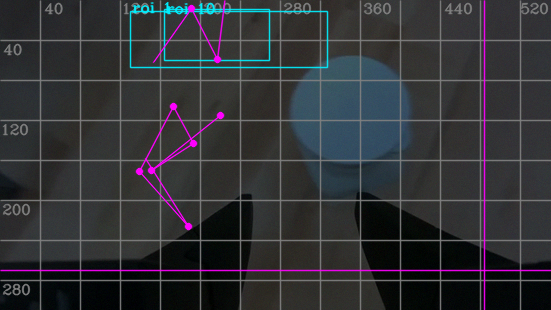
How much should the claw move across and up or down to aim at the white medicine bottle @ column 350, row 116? 0.01 metres right; 0.04 metres up
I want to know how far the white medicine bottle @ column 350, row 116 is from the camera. 0.09 metres
